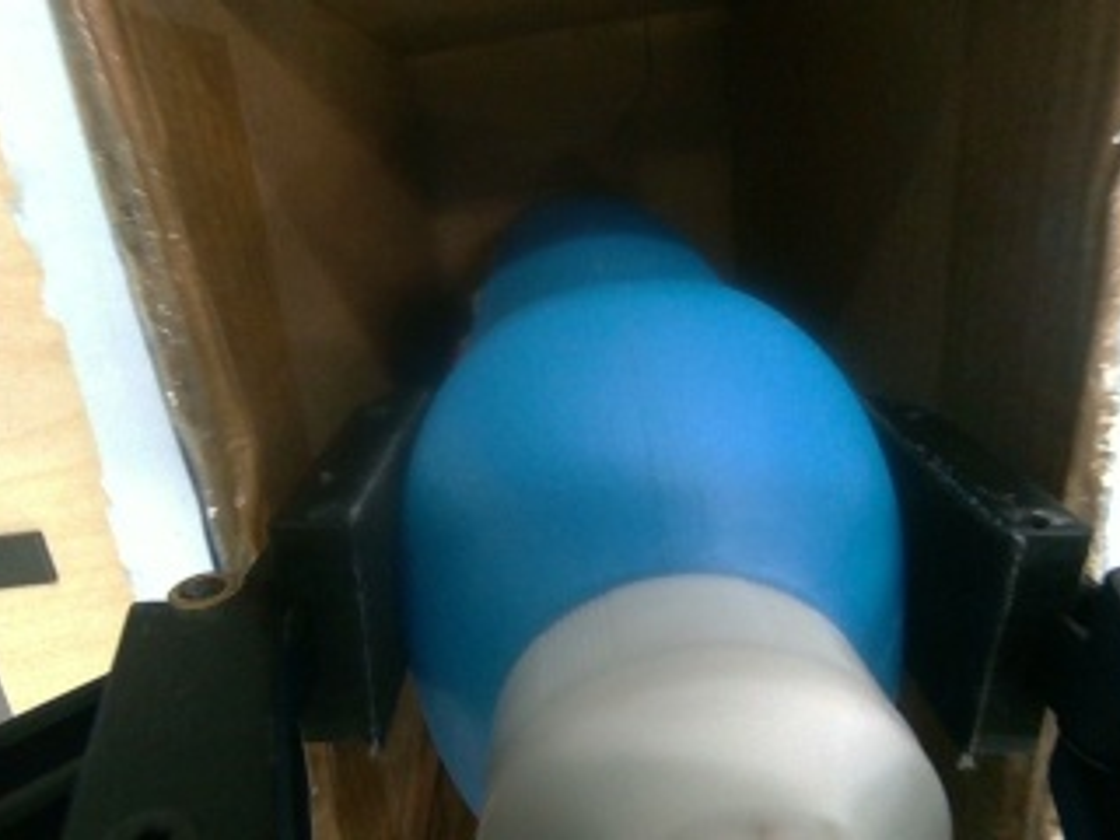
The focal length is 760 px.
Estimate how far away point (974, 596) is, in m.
0.073
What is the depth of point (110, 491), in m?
0.272
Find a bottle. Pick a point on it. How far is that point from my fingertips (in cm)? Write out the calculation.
Where the fingertips would meet: at (628, 471), depth: about 11.4 cm
Bottle: at (631, 544), depth: about 6.8 cm
Forward = object depth - fingertip depth = 6.8 - 11.4 = -4.6 cm
Right of the fingertips: about -0.4 cm
Down from the fingertips: about 0.4 cm
Total distance = sqrt(forward^2 + right^2 + down^2) = sqrt((-4.6)^2 + (-0.4)^2 + 0.4^2) = 4.6 cm
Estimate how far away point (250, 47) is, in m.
0.098
